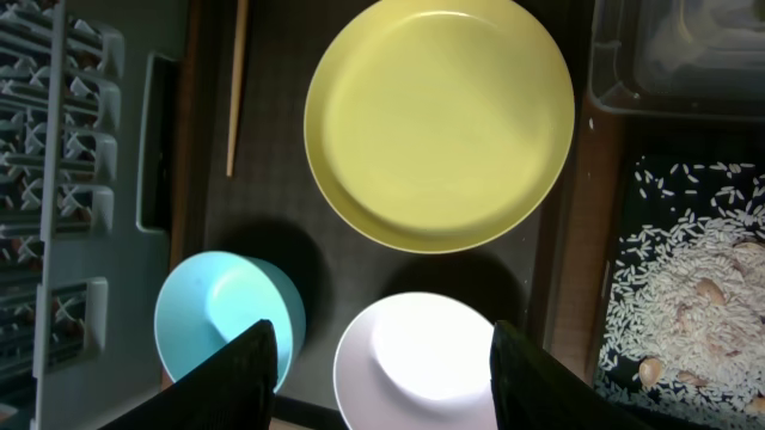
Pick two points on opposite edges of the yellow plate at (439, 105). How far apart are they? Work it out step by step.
True size ≈ 18.5 cm
Opposite edges: (305, 126), (573, 126)
Size in pixels = 573 - 305 = 268 px
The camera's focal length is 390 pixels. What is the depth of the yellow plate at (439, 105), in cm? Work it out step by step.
Distance from the camera = focal length × true size / size in pixels = 390 × 18.5 / 268 = 26.9 cm
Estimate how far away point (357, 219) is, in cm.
28.8
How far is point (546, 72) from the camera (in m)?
0.251
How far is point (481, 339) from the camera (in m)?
0.272
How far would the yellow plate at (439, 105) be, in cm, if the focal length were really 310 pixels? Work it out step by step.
Distance from the camera = focal length × true size / size in pixels = 310 × 18.5 / 268 = 21.4 cm
